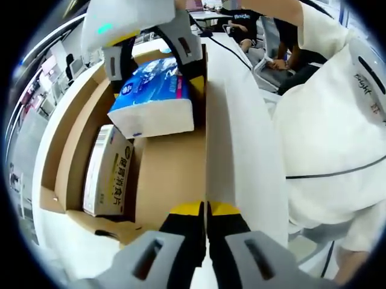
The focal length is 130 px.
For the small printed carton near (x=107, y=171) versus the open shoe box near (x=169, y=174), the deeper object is the open shoe box.
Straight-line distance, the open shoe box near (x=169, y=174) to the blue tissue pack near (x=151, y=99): 10.5 centimetres.
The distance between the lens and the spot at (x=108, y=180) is 12.6 centimetres.
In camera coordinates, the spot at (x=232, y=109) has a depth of 22.4 centimetres.
